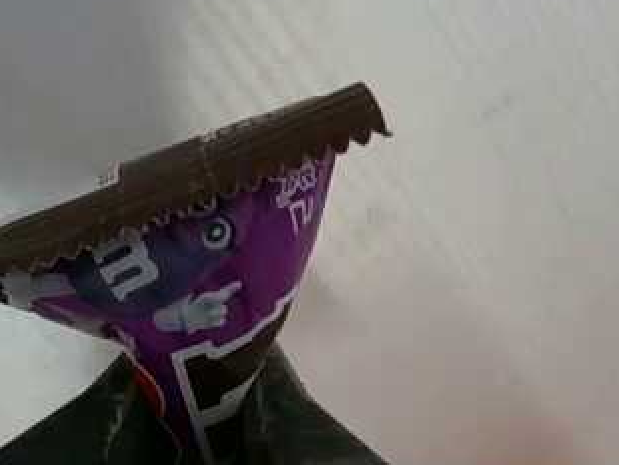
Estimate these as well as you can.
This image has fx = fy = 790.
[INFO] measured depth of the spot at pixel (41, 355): 18.0 centimeters
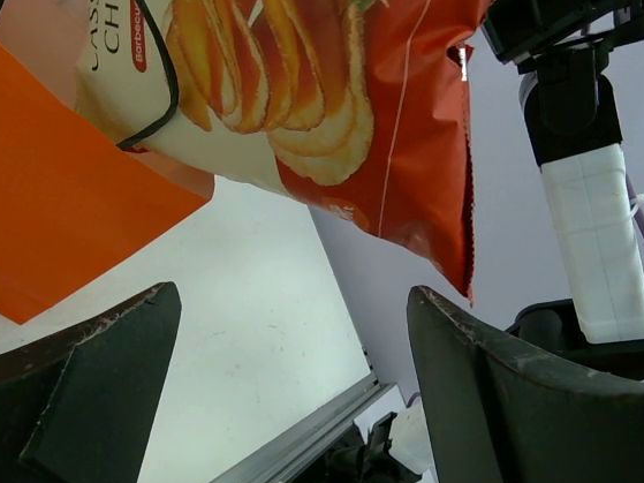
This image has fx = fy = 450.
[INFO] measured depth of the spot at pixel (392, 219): 19.0 centimeters
